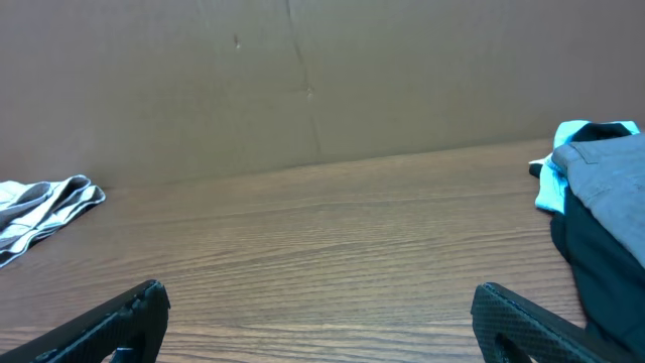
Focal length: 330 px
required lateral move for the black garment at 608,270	right
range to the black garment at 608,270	27.4 cm
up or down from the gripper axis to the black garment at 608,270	down
